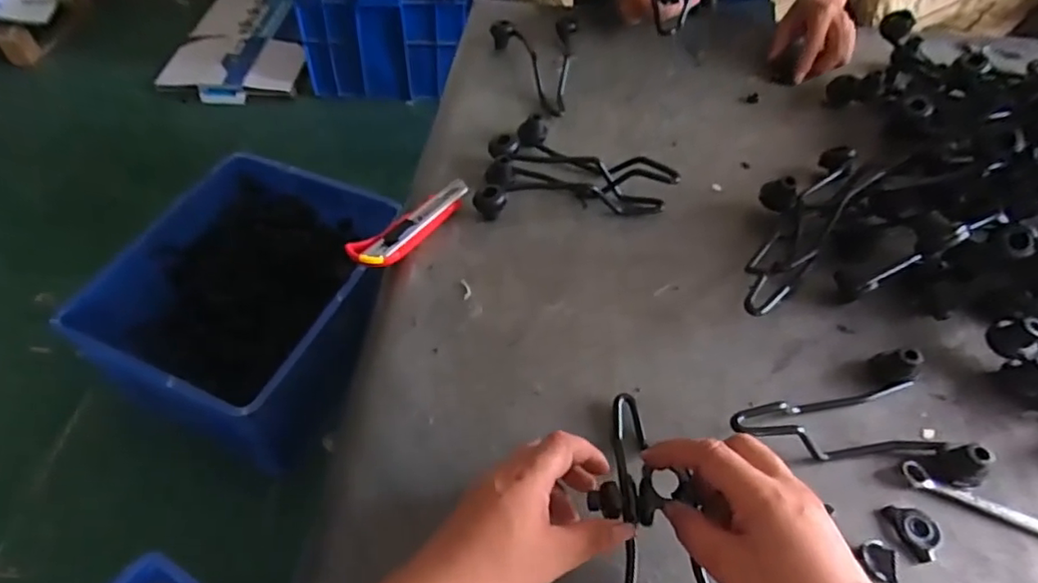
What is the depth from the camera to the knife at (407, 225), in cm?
60.2
